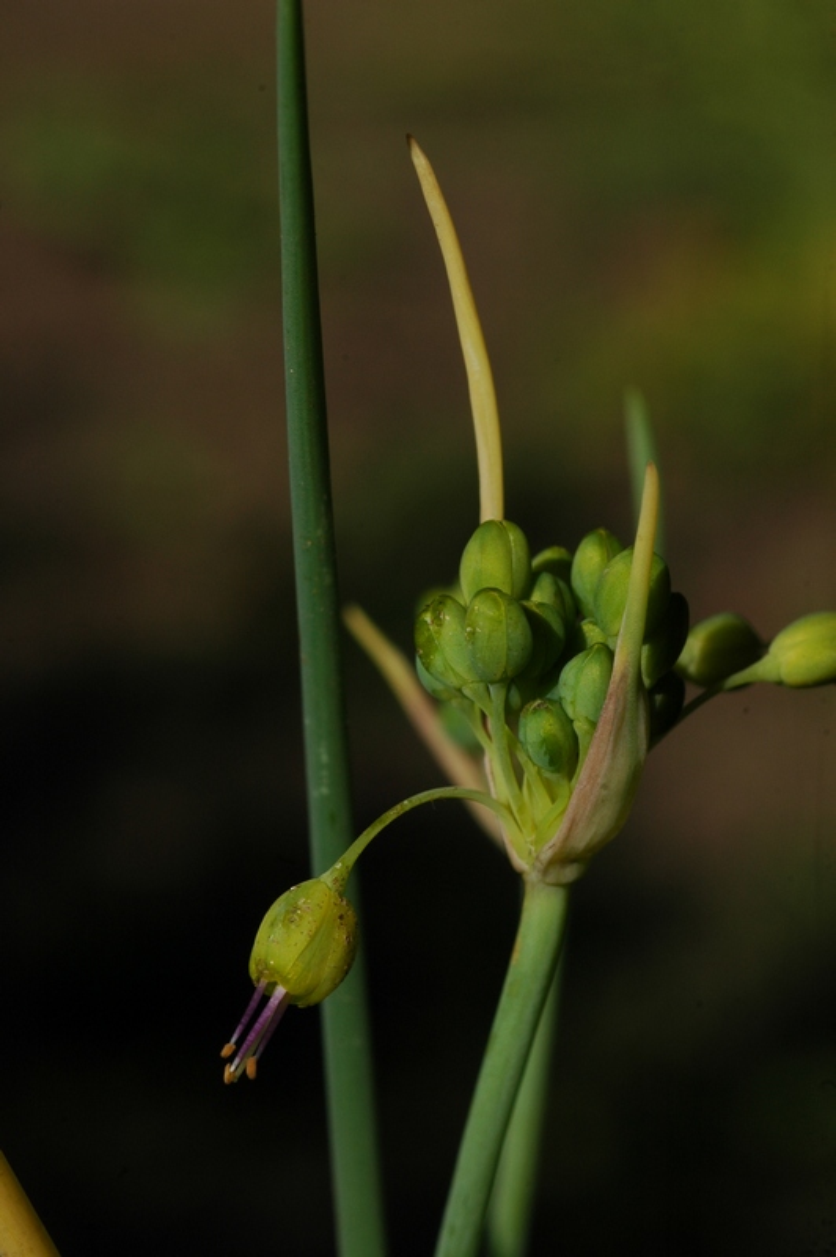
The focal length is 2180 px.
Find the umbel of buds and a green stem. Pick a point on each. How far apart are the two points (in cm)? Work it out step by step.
Umbel of buds: pixel (560, 679), depth ~ 9.4 cm
Green stem: pixel (401, 809), depth ~ 8.6 cm
Offset across the image ~ 0.8 cm
Depth offset = 9.4 - 8.6 = 0.8 cm
Total distance = sqrt(offset across the image**2 + depth offset**2) = sqrt(0.8**2 + 0.8**2) = 1.1 cm
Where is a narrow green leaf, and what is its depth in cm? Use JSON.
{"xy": [641, 454], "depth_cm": 11.4}
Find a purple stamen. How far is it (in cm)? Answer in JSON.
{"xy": [255, 1033], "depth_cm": 8.7}
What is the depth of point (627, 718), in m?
0.09
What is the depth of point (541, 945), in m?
0.09
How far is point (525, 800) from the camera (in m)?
0.09
